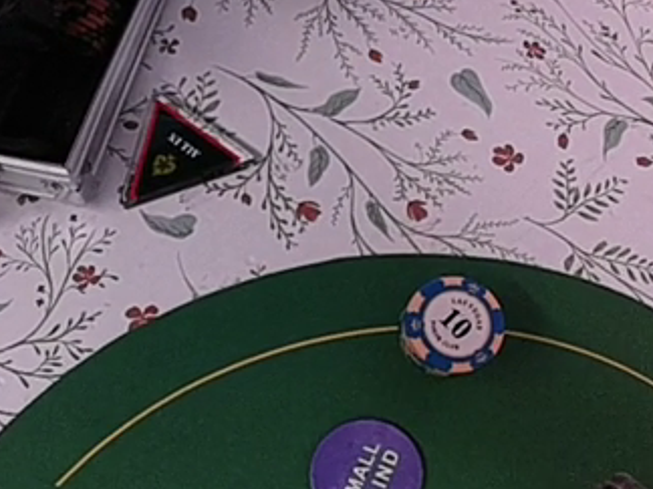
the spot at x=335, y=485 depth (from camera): 27.4 centimeters
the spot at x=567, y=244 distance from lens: 33.3 centimeters
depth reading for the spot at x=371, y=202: 33.4 centimeters
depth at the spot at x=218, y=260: 31.7 centimeters
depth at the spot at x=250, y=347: 29.9 centimeters
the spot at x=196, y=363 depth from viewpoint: 29.5 centimeters
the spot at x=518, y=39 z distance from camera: 38.6 centimeters
